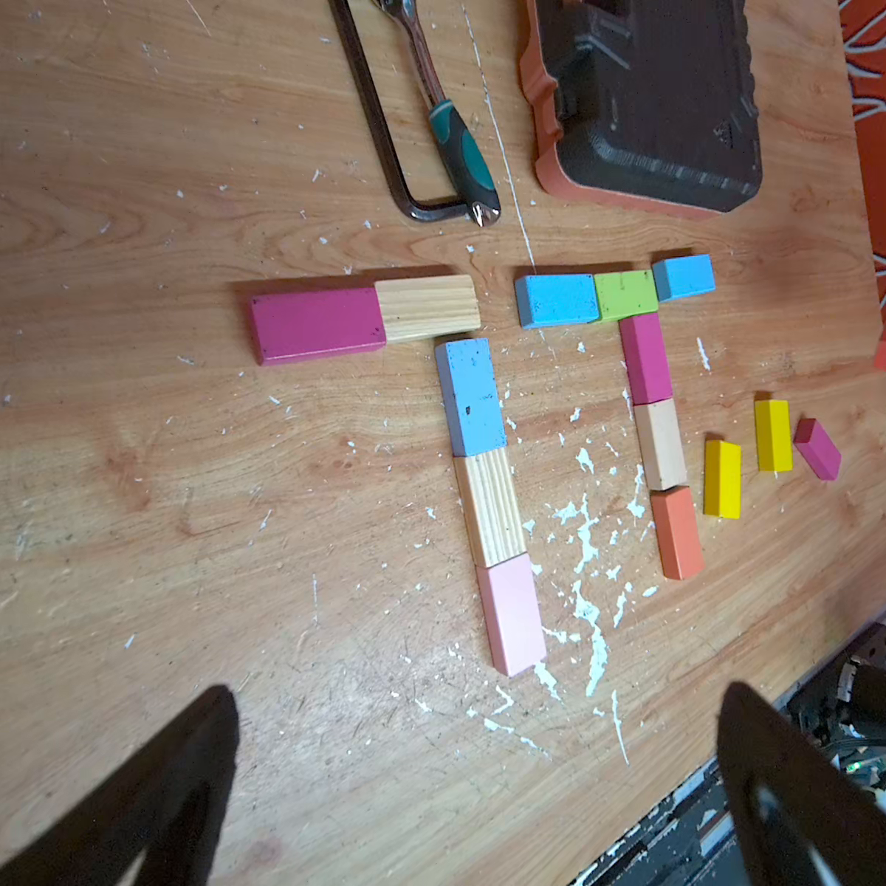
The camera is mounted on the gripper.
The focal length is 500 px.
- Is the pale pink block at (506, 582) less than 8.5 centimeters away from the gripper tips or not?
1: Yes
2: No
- 2
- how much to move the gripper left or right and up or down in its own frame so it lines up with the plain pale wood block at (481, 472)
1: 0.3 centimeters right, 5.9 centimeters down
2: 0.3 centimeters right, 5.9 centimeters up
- 1
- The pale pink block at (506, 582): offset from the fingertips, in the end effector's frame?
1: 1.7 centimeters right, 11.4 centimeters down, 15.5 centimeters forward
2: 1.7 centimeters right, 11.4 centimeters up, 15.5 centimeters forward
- 1
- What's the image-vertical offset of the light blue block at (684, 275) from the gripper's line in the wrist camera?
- 1.3 centimeters up.
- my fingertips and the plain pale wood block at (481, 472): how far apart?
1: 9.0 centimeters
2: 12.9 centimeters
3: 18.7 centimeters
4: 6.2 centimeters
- 3
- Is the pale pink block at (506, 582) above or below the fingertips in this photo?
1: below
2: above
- 2
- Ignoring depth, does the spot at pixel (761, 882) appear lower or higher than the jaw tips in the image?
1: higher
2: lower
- 2
